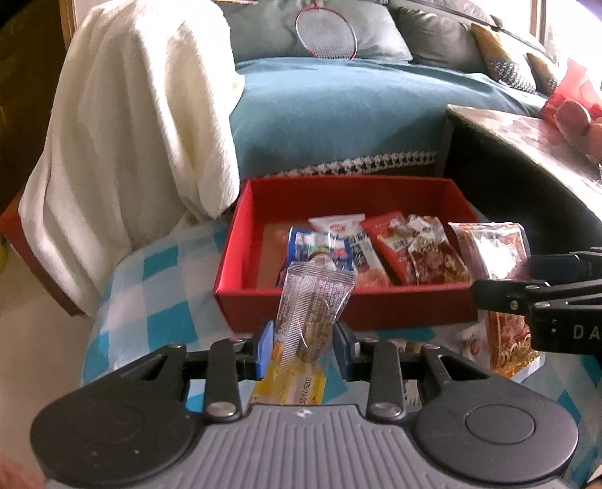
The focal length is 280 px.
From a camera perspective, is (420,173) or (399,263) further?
(420,173)

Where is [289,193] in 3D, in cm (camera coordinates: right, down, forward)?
(-1.7, -8.8, 36.5)

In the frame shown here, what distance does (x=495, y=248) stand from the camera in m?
0.155

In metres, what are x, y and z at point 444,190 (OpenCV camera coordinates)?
(0.202, -0.098, 0.354)

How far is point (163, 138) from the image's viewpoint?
26.1cm

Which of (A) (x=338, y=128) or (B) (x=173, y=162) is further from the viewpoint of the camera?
(A) (x=338, y=128)

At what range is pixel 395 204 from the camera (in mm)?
373

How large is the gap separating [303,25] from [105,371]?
971 mm

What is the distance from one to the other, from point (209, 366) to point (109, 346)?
0.270 m

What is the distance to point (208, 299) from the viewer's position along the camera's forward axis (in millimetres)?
303

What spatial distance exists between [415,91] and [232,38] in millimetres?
566

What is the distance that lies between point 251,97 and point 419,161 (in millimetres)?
291

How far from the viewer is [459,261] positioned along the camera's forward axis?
275mm

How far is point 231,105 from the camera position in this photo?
362mm

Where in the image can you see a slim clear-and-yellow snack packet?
[312,300]

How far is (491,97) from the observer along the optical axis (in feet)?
1.470

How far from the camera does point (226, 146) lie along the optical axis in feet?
0.934

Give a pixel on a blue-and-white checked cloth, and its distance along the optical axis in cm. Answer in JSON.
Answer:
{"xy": [151, 278], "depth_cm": 32.4}

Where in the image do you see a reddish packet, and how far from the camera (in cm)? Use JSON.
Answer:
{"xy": [485, 245], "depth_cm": 15.4}

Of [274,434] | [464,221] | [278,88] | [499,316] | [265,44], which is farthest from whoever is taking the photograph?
[265,44]
